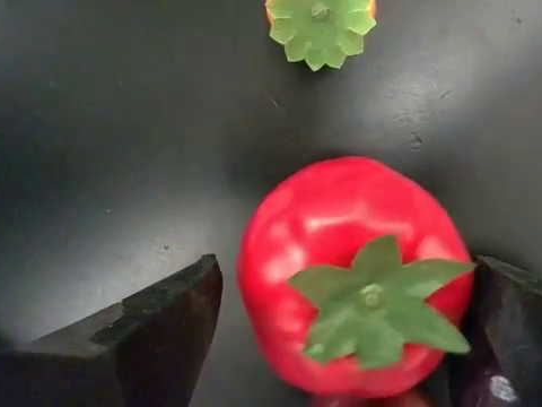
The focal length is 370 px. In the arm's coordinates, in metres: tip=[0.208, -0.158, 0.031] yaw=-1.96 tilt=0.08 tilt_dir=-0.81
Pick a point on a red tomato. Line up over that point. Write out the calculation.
Red tomato: at (346, 202)
Where the gripper would land: (348, 270)
Offset right in the image: about -0.001 m
Offset up in the image: about 0.022 m
Image right, in the arm's axes = (cos(yaw), sin(yaw)) = (cos(-1.96), sin(-1.96)) = (-0.379, -0.925)
Image up, in the arm's axes = (-sin(yaw), cos(yaw)) = (0.925, -0.379)
Move = offset right * image right + offset up * image up = -0.001 * (-0.379, -0.925) + 0.022 * (0.925, -0.379) = (0.021, -0.007) m
Target = tip + move = (0.208, -0.158) + (0.021, -0.007) = (0.229, -0.165) m
Length of the move = sqrt(0.021^2 + (-0.007)^2) = 0.022 m
Lined up before the move (within 0.02 m)? 0.022 >= 0.02, so no
